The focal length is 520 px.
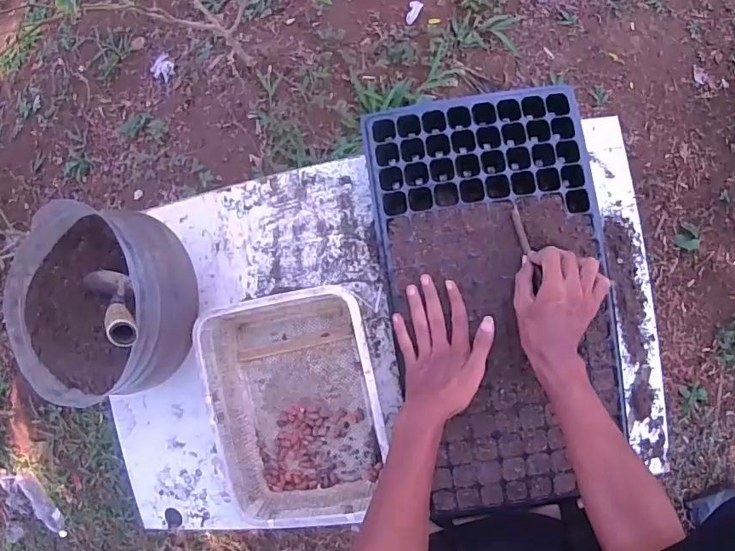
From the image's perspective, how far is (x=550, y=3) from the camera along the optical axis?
1.316 meters

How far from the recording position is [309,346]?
691 mm

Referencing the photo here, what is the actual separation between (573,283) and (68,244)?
2.103 feet

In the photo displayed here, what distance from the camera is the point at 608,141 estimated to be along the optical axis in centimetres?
63.0

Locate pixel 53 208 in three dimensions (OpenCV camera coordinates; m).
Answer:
(-0.387, -0.086, 0.553)

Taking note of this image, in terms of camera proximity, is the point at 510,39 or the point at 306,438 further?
the point at 510,39

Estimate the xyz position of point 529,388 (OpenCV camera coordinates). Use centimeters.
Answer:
(19.6, 13.7, 60.5)

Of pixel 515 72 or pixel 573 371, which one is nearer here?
pixel 573 371

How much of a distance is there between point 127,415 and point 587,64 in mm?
1421

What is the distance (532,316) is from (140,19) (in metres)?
1.767

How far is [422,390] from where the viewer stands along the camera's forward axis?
559mm

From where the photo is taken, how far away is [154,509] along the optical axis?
2.434 ft

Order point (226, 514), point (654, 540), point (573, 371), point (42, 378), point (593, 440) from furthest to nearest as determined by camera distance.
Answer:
point (226, 514) → point (42, 378) → point (573, 371) → point (593, 440) → point (654, 540)

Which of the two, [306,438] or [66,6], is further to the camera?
[306,438]

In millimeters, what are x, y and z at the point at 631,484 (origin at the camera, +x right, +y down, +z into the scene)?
(229, 185, 391)

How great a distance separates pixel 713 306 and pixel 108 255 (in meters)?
1.418

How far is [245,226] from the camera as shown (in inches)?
28.45

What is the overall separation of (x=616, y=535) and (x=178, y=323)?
0.546m

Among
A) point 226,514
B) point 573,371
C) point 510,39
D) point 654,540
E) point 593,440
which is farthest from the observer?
point 510,39

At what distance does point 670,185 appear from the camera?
1269mm

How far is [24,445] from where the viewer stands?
5.617ft

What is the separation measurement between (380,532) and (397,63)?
1.247m

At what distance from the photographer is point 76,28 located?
5.162 feet
